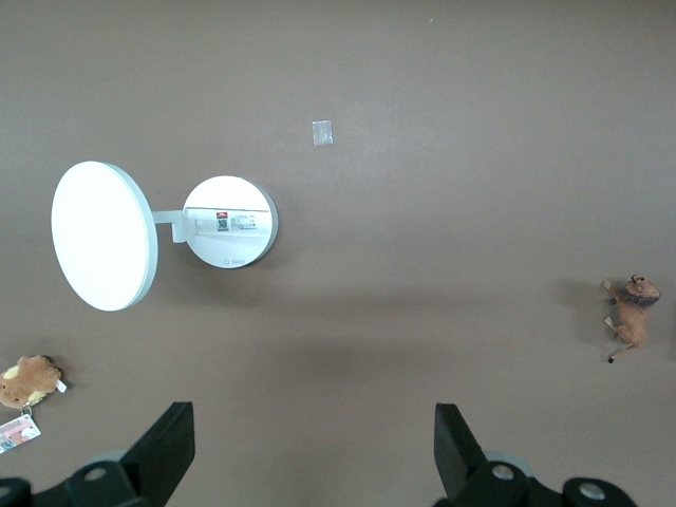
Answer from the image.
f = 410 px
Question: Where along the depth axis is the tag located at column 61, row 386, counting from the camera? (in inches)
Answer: 22.8 inches

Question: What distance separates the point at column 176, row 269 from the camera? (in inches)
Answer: 22.1 inches

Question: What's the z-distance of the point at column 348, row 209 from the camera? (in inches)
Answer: 21.3 inches

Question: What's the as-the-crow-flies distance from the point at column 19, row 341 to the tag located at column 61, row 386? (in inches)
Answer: 3.5 inches

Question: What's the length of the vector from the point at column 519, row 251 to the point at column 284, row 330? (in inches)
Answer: 13.0 inches

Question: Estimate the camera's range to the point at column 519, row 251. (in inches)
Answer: 21.1 inches

